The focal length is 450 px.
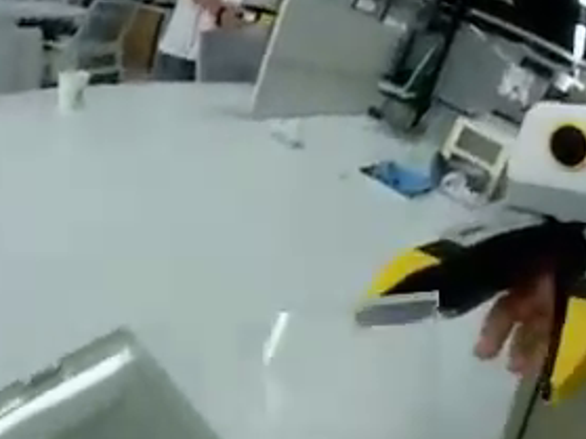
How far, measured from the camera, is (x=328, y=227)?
0.753 meters

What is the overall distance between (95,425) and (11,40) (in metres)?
1.030

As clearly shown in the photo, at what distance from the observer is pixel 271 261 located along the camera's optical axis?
60.4cm

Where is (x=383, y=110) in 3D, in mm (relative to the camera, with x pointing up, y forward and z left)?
(483, 1884, -382)

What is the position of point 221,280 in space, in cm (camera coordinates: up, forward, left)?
(-7.2, 53.3, 8.7)

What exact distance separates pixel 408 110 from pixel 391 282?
1921mm

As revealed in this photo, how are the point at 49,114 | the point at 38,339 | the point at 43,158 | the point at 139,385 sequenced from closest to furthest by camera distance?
1. the point at 139,385
2. the point at 38,339
3. the point at 43,158
4. the point at 49,114

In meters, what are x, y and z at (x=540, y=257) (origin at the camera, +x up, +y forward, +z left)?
(-0.019, 0.223, -0.139)

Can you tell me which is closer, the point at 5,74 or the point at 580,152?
the point at 580,152

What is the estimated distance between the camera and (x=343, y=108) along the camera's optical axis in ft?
5.151

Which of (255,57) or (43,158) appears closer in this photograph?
(43,158)

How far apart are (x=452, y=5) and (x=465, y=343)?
2232mm

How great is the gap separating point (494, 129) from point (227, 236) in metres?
0.941

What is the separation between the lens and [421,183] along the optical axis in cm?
109.1

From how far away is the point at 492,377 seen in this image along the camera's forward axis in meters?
0.505

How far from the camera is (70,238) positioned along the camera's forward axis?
511mm

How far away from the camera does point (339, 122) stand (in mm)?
1513

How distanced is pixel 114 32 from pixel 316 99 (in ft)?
6.164

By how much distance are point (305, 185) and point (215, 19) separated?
2.756 ft

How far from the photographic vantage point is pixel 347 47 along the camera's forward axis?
137.4 cm

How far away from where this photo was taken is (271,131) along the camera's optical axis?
113.8 centimetres

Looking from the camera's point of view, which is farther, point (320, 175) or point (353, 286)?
point (320, 175)

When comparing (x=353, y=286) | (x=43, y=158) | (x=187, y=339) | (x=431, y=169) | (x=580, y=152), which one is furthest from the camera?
(x=431, y=169)
